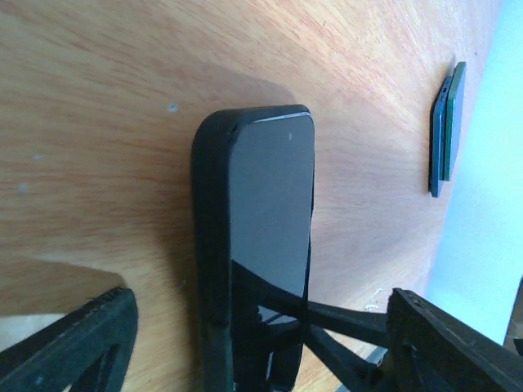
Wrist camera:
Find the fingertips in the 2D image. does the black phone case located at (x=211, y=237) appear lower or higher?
In the 2D image, the black phone case located at (x=211, y=237) appears higher than the fingertips.
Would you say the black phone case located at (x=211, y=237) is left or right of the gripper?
Left for the black phone case located at (x=211, y=237).
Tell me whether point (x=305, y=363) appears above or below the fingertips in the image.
In the image, point (x=305, y=363) is below the fingertips.
